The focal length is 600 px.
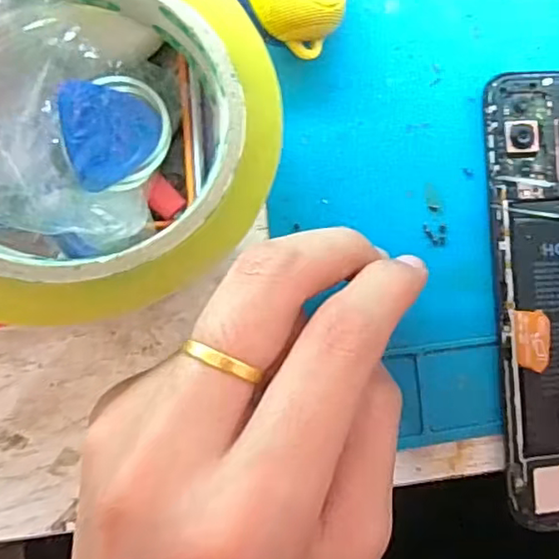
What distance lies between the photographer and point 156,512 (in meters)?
0.140

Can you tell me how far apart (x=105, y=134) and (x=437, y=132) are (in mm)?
105

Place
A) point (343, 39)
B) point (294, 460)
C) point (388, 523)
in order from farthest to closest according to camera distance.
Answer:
1. point (343, 39)
2. point (388, 523)
3. point (294, 460)

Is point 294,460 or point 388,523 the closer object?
point 294,460

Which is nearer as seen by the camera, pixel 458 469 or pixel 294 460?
pixel 294 460

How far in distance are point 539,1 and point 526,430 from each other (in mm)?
152

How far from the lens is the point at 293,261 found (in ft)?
0.506

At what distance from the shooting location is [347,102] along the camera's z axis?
0.658 ft

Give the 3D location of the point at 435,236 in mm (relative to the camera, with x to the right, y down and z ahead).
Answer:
(55, -15, 202)

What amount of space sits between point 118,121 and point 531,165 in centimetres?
13.0

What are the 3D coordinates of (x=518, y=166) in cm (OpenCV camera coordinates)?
(8.2, -3.8, 19.0)

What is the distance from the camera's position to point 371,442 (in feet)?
0.566

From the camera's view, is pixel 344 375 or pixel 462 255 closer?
pixel 344 375

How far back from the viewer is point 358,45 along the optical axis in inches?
7.81

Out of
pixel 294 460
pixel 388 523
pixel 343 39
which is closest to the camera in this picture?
pixel 294 460

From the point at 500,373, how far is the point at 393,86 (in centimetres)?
10.7

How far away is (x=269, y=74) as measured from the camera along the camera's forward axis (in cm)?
16.4

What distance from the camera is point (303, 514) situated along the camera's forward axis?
141 millimetres

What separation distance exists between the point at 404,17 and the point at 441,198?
66 millimetres

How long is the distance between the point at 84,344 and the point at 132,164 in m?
0.065

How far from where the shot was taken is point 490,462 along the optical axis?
208 millimetres

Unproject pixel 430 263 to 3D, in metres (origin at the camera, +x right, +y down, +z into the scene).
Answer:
(0.054, -0.005, 0.204)

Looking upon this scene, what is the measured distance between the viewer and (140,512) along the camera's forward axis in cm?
14.1
